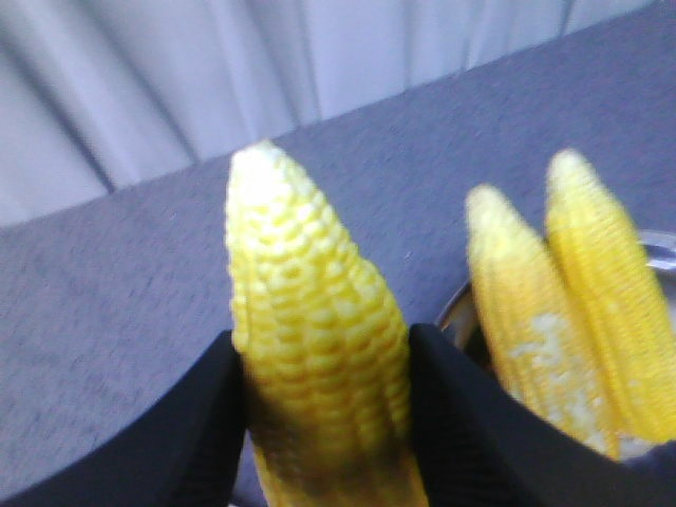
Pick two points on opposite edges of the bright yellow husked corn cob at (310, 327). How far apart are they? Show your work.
True size ≈ 3.7 cm
Opposite edges: (234, 336), (402, 317)
Apparent size = √((402 − 234)² + (336 − 317)²) = 169 px
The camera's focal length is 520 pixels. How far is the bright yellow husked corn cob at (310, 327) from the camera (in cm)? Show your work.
Depth = focal length × true size ÷ apparent size = 520 × 3.7 ÷ 169 = 11.4 cm
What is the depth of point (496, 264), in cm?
26.5
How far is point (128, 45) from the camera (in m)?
0.46
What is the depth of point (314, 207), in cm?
10.6
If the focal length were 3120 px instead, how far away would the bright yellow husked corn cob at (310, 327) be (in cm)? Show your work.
Depth = focal length × true size ÷ apparent size = 3120 × 3.7 ÷ 169 = 68.3 cm
